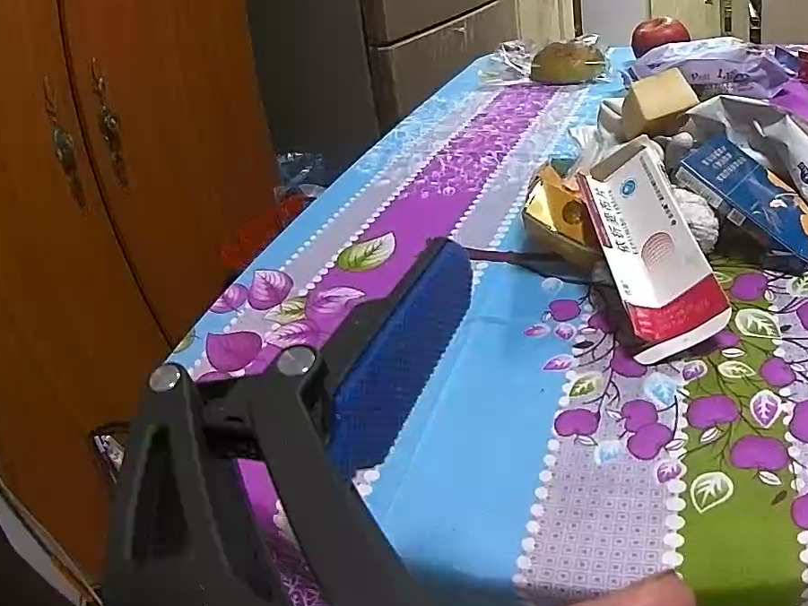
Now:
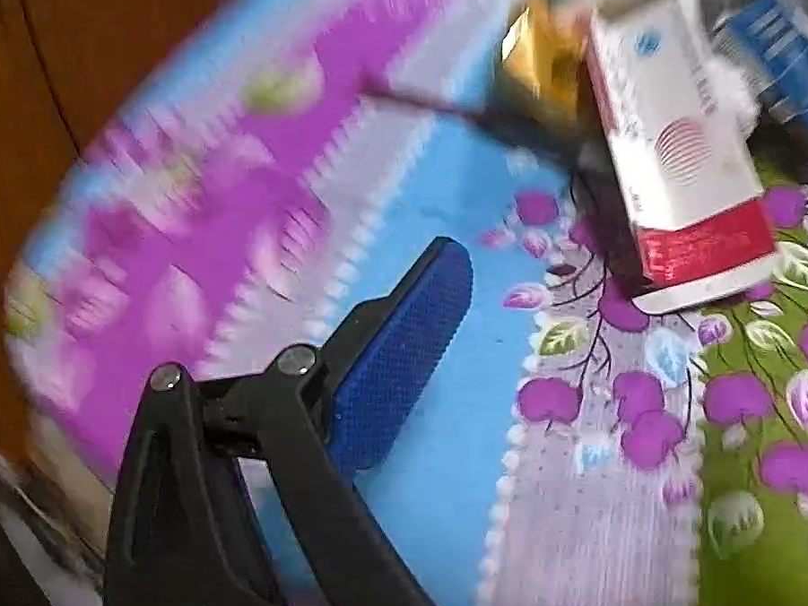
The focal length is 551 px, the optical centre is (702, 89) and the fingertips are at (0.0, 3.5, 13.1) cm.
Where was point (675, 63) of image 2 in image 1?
[649, 196]
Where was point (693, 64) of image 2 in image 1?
[660, 195]
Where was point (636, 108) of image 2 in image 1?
[624, 231]
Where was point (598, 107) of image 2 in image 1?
[596, 233]
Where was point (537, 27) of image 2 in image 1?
[549, 188]
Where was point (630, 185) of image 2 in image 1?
[622, 279]
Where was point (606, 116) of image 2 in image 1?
[602, 238]
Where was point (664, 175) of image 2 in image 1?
[648, 272]
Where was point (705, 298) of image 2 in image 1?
[682, 348]
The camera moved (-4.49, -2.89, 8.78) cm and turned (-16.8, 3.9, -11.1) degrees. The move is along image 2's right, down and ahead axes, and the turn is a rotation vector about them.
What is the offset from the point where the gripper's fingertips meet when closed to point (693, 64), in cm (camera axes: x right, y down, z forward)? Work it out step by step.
Match in image 1: (660, 195)
Lens distortion: small
With the camera's turn undone = (660, 195) rotated by (16.8, -3.9, 11.1) degrees = (619, 19)
Disparity in x = 619 - 693 = -74 px
Pixels from centre = 619 - 702 = -83 px
Depth = (focal length * move right - pixels from centre * move ahead) / disparity = (551 * (-4.49) - (-83) * 8.78) / (-74) = (-2473.99 - (-728.74)) / (-74) = -1745.25 / (-74) = 23.6 cm
Right of the camera = (x - centre x) * depth / focal length = (693 - 702) * 23.6 / 551 = -0.4 cm
Down from the camera = (y - centre y) * depth / focal length = (64 - 89) * 23.6 / 551 = -1.1 cm
From the fingertips = (right, down, depth) - fingertips = (-0.4, -1.1, 23.6) - (0.0, 3.5, 13.1) = (-0.4, -4.6, 10.5) cm
Would the fingertips close on that exact spot? no
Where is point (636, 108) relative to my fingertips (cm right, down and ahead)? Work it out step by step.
Match in image 1: (624, 231)
Lens distortion: too large to triangulate
Depth ~ 22.0 cm
Right of the camera = (x - centre x) * depth / focal length = (636 - 702) * 22.0 / 551 = -2.6 cm
Down from the camera = (y - centre y) * depth / focal length = (108 - 89) * 22.0 / 551 = 0.8 cm
From the fingertips = (right, down, depth) - fingertips = (-2.6, 0.8, 22.0) - (0.0, 3.5, 13.1) = (-2.6, -2.7, 8.9) cm
Would the fingertips close on that exact spot? no
